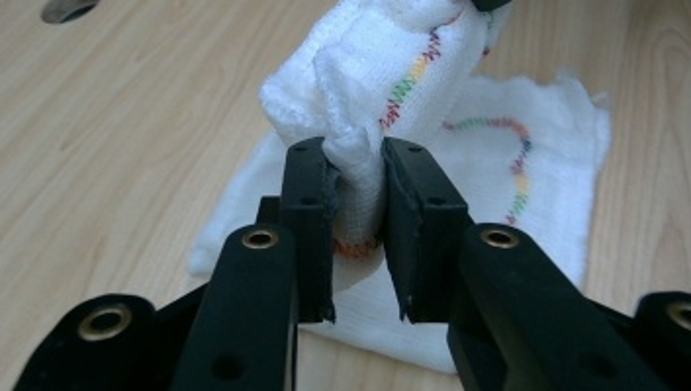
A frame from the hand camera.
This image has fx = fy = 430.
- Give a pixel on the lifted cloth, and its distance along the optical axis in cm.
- (400, 38), 11.4 cm
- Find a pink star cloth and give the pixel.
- I don't see a pink star cloth.
